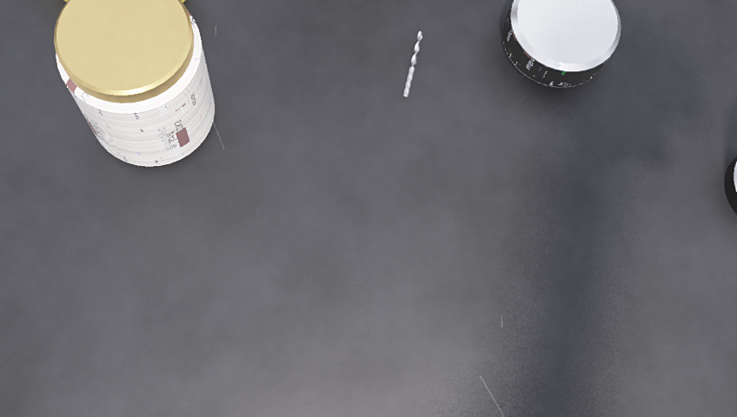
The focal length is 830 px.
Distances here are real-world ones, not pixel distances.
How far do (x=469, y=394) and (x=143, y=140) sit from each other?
0.278m

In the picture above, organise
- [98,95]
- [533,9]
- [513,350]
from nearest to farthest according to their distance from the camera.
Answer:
1. [98,95]
2. [513,350]
3. [533,9]

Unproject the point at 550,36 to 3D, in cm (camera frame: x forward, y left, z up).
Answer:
(62.2, -13.6, 12.8)

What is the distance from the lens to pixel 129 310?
1.864ft

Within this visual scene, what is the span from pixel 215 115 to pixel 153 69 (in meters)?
0.121

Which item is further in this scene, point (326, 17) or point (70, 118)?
point (326, 17)

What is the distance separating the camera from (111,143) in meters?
0.567

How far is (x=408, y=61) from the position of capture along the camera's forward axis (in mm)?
645

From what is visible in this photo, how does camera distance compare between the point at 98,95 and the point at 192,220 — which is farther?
the point at 192,220

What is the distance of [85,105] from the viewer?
51.6 cm

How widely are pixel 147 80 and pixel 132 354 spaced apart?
0.187 meters

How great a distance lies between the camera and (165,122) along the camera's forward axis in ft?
1.756

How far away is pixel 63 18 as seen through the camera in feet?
1.652

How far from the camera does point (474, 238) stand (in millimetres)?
604

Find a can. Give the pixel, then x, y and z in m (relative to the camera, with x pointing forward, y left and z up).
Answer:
[561,39], at (0.621, -0.143, 0.126)

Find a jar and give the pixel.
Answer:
[136, 76]

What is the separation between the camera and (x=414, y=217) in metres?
0.606

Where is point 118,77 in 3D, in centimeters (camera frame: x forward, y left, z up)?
(49.5, 14.8, 7.8)

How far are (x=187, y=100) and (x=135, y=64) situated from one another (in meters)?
0.045
